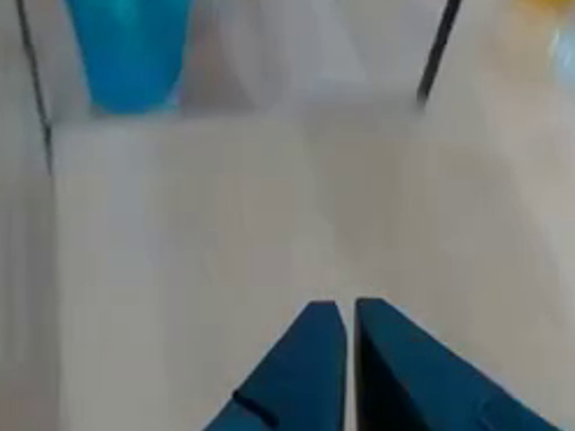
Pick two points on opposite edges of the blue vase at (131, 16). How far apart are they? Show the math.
Actual size ≈ 6.3 cm
Endpoints: (71, 16), (187, 16)
Size in the image = 187 − 71 = 116 px
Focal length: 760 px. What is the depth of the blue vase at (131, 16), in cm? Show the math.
Depth = focal length × actual size / size in the image = 760 × 6.3 / 116 = 41.3 cm
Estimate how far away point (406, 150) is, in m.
0.40
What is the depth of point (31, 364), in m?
0.35
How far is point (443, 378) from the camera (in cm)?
7.9
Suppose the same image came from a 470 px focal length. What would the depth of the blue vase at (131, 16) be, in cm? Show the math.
Depth = focal length × actual size / size in the image = 470 × 6.3 / 116 = 25.5 cm
